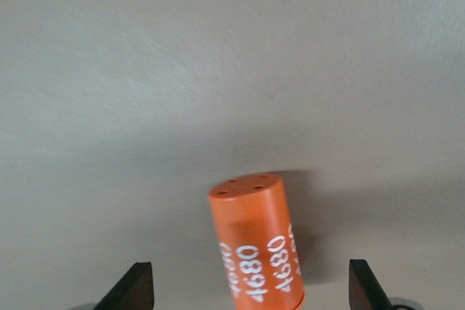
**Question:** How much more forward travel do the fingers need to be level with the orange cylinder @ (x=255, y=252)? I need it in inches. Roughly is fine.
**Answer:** About 1 inch.

